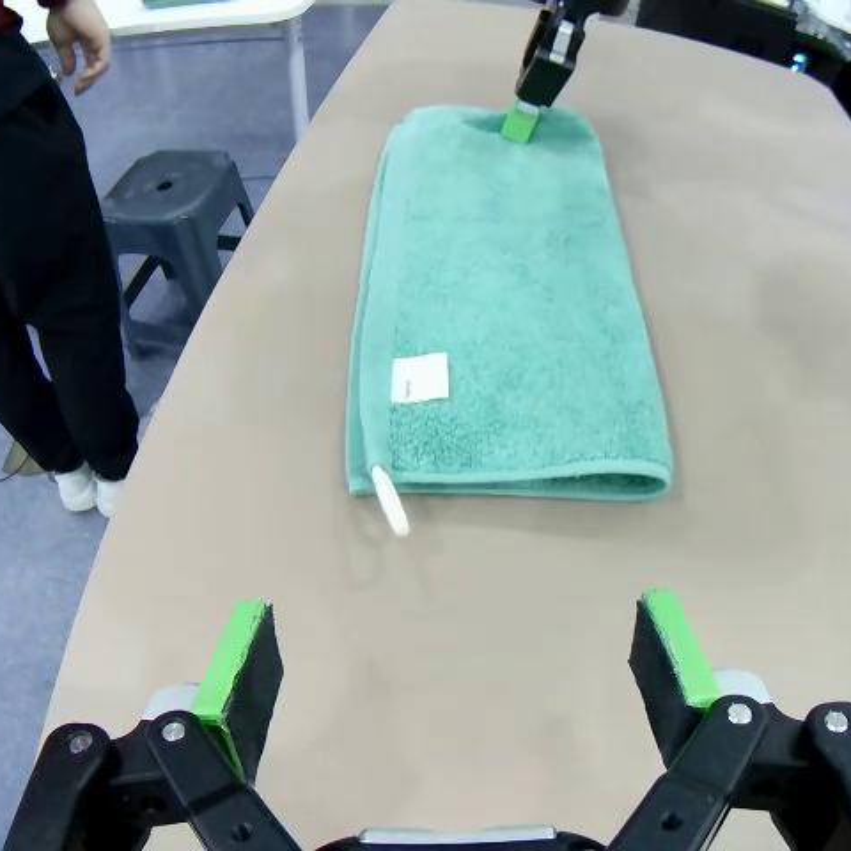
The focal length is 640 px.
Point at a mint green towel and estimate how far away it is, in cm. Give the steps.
Position in the image: (495, 256)
Opposite edges: (358, 299), (638, 305)
Size in pixels = √((638 - 358)² + (305 - 299)²) = 280 px
True size ≈ 17.1 cm
Distance = focal length · true size / size in pixels = 640 · 17.1 / 280 = 39.1 cm
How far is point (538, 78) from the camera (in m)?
0.395
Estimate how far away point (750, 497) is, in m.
0.333
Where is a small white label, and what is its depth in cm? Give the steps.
Position in the image: (419, 380)
Opposite edges: (392, 378), (447, 378)
Size in pixels = 447 - 392 = 55 px
True size ≈ 3.0 cm
Distance = focal length · true size / size in pixels = 640 · 3.0 / 55 = 34.9 cm
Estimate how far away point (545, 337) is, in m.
0.365
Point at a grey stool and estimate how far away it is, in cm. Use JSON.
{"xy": [167, 208], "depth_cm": 114.1}
